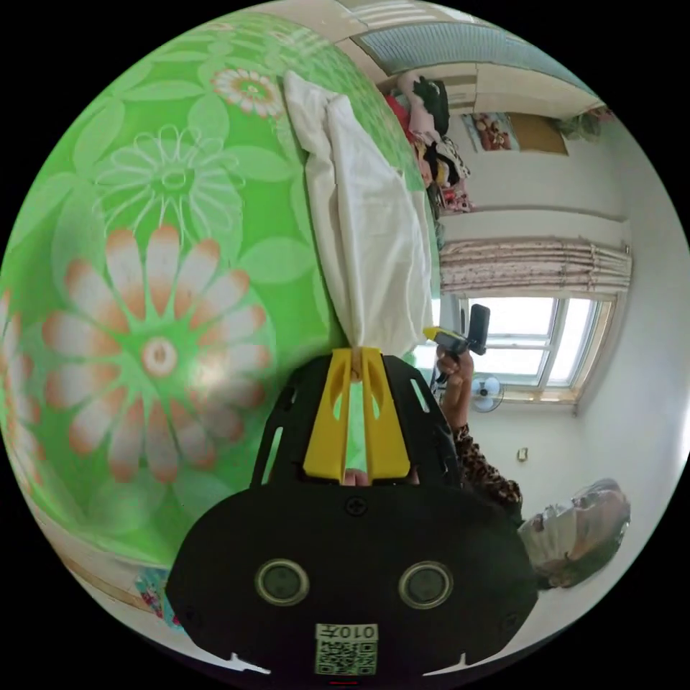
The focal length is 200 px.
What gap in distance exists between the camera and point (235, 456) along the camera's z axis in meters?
0.106

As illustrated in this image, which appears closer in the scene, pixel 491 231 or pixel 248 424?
pixel 248 424

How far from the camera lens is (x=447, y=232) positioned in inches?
67.09

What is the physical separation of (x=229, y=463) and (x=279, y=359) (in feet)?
0.254

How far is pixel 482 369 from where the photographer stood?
286.5 centimetres

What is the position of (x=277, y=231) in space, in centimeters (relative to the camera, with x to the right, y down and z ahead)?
(-4.8, -8.4, 12.0)

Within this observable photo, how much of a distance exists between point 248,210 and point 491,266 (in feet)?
7.230

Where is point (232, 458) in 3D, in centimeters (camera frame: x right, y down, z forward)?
(-7.2, 6.8, 10.4)

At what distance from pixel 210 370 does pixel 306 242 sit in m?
0.117

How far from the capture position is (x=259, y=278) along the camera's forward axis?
11.5cm

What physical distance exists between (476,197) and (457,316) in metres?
1.414

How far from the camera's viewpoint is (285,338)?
0.137 metres

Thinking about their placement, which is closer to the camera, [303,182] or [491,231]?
[303,182]

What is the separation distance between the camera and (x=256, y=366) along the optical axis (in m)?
0.119

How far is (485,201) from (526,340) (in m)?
2.054

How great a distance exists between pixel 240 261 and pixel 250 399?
8.5 cm

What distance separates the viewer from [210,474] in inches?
3.58

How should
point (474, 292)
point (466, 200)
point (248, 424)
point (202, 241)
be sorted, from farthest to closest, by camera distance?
point (474, 292) → point (466, 200) → point (248, 424) → point (202, 241)

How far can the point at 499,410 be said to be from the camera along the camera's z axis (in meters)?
2.752

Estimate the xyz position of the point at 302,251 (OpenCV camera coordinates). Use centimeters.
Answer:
(-3.4, -7.7, 14.2)

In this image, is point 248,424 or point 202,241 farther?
point 248,424

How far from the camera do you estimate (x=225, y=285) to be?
0.098 meters

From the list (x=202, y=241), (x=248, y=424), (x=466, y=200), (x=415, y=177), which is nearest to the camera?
(x=202, y=241)
